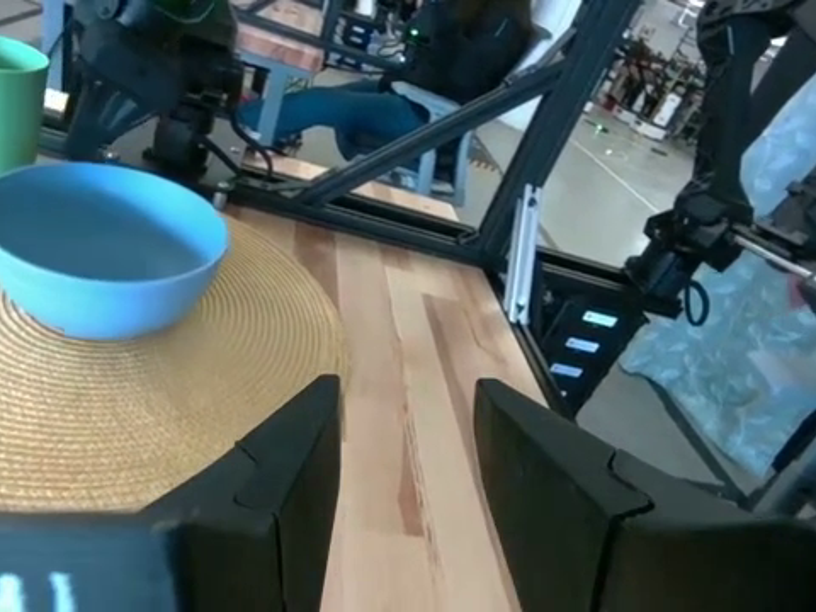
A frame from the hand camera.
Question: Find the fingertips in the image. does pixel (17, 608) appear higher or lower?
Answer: lower

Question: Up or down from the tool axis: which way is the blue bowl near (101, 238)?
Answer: down

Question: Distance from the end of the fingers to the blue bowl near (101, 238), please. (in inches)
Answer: 14.6

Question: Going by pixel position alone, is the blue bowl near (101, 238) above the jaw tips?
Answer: yes

